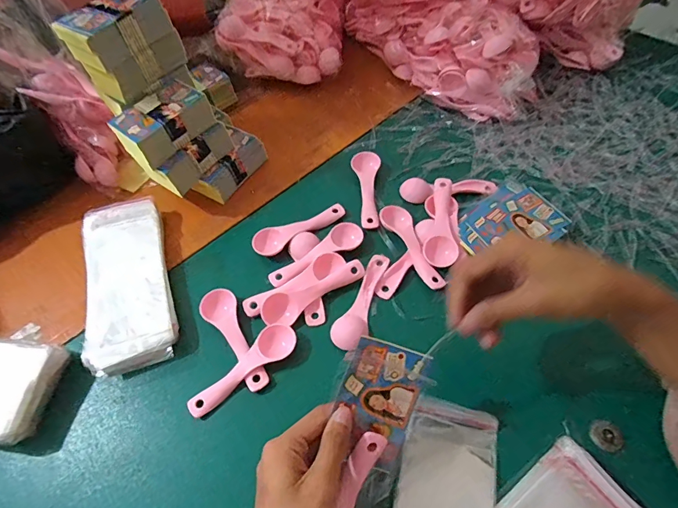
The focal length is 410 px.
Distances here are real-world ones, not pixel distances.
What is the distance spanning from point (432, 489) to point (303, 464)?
0.121 metres

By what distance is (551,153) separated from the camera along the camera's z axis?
1.670ft

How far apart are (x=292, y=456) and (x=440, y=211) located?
0.302 metres

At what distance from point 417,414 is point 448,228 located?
0.199 m

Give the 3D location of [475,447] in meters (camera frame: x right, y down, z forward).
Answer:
(0.112, 0.158, 0.335)

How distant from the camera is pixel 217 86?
0.583 meters

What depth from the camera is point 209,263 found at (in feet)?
1.512

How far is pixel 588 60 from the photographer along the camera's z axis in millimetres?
587

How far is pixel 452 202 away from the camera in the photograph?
0.467m

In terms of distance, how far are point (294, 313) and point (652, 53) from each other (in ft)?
2.088

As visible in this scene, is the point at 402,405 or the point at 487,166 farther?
the point at 487,166

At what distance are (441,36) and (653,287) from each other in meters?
0.410

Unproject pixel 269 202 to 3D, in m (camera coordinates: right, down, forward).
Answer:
(-0.086, -0.065, 0.510)

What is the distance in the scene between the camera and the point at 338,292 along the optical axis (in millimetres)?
426

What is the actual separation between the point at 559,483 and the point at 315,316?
24.5 cm

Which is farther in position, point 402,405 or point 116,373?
point 116,373

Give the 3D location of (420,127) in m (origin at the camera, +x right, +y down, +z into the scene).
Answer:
(0.111, -0.172, 0.557)

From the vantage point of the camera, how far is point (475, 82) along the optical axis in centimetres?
52.9

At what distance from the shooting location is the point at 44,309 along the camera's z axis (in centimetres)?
44.3

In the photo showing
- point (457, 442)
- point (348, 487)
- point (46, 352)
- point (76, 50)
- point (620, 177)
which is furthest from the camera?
point (620, 177)

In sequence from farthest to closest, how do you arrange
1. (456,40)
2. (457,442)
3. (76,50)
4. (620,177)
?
(456,40) > (620,177) > (76,50) > (457,442)

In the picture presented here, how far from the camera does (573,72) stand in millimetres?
589

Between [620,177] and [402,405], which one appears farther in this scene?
[620,177]
